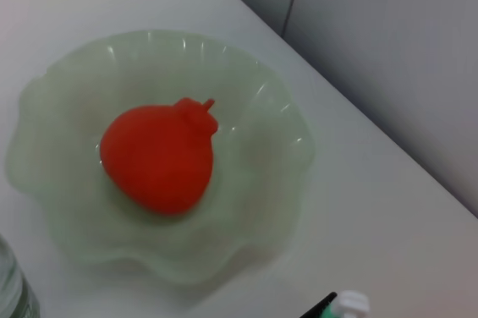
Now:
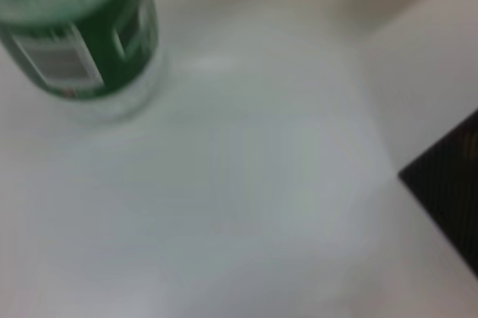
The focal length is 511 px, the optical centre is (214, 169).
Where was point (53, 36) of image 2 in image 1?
out of view
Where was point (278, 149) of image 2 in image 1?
out of view
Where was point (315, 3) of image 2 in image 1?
[155, 286]
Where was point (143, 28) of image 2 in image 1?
out of view
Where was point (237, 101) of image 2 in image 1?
out of view
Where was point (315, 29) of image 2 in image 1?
[154, 304]
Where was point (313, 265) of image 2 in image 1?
out of view
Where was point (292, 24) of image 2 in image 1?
[138, 300]
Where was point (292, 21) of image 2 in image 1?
[138, 299]
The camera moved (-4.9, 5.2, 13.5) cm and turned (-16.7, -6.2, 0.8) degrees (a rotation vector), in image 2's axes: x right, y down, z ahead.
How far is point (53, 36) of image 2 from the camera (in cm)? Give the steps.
Same point in image 1: out of view, so can't triangulate
Depth ~ 15.5 cm
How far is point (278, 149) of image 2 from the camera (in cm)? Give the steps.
Same point in image 1: out of view, so can't triangulate
Depth ~ 22.3 cm
